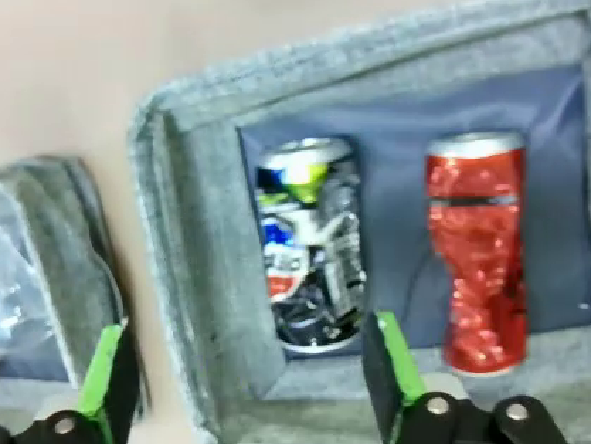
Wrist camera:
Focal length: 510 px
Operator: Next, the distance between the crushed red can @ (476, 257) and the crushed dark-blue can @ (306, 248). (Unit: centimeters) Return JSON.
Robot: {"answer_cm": 9.1}
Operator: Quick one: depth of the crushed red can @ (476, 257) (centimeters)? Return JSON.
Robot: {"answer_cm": 25.8}
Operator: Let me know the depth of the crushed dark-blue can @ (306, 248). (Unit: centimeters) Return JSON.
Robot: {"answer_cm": 27.9}
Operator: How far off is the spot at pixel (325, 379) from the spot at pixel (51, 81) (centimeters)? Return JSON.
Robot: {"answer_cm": 29.3}
